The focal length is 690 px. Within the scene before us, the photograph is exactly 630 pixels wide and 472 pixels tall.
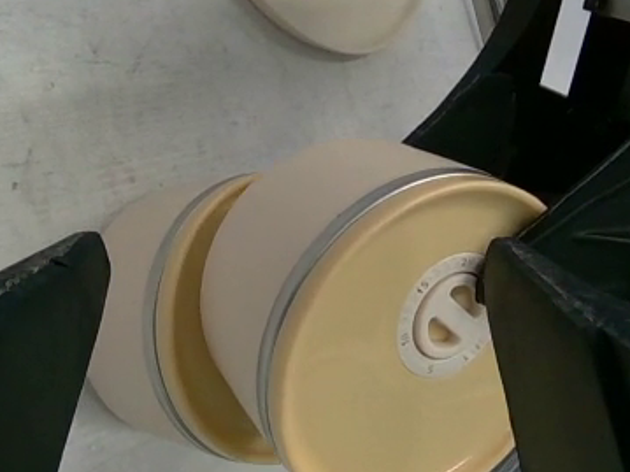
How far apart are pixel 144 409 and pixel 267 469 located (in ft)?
0.398

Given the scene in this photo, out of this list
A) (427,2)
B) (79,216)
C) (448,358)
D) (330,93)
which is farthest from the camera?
(427,2)

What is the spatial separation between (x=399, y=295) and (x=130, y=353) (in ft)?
0.355

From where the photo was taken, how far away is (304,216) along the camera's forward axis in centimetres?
20.2

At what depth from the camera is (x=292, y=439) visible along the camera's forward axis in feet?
0.650

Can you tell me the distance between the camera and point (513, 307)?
0.422 ft

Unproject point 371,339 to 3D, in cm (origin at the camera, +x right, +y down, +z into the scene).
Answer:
(1.6, 3.0, 20.3)

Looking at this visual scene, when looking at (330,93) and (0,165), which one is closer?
(0,165)

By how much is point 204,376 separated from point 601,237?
141mm

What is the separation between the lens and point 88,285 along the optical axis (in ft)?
0.465

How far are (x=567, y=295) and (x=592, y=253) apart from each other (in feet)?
0.391

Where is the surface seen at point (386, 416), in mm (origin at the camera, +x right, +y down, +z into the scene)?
(22, 54, 214)

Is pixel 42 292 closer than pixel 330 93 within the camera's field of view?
Yes

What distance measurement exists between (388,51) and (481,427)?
0.290 meters

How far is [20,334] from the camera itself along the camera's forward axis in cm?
11.1

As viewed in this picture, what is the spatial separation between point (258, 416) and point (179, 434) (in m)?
0.069

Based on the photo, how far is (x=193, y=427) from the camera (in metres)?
0.247

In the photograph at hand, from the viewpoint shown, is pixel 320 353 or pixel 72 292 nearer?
pixel 72 292

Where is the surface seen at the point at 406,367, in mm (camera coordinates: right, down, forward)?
(28, 39, 213)

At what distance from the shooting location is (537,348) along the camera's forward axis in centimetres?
11.5

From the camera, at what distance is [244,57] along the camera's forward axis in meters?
0.364

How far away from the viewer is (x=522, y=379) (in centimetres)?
12.4

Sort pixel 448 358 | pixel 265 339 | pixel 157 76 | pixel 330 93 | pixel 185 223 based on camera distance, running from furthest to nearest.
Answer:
pixel 330 93 → pixel 157 76 → pixel 185 223 → pixel 448 358 → pixel 265 339
